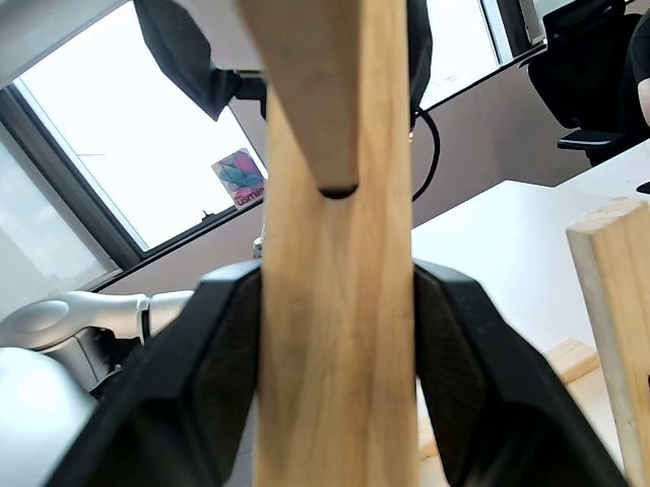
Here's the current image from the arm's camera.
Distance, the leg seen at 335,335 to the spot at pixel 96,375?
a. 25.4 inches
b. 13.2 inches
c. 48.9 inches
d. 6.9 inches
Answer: b.
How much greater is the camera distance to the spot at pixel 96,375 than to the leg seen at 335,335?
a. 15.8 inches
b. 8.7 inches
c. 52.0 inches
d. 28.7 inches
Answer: b.
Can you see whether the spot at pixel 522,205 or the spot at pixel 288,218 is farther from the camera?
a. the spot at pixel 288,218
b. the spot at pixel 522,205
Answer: b.
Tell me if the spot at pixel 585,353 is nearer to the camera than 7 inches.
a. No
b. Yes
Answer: a.
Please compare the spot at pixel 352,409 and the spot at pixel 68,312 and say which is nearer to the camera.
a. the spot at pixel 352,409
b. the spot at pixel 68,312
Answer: a.
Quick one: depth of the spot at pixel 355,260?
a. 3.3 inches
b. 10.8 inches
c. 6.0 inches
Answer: a.
